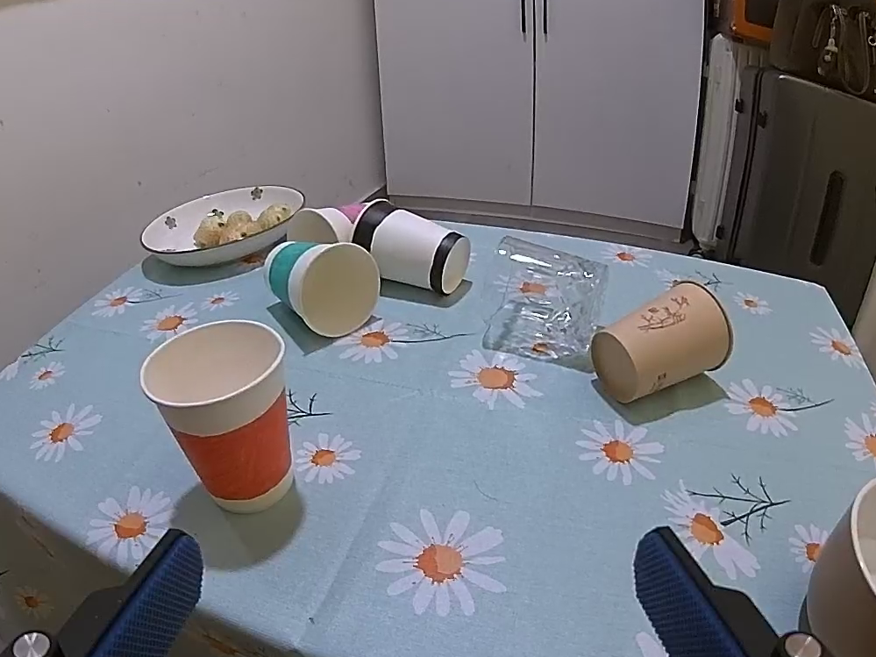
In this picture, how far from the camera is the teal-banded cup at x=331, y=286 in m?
approx. 0.407 m
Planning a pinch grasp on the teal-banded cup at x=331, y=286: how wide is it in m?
approx. 0.091 m
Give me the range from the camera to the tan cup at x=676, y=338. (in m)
approx. 0.320 m
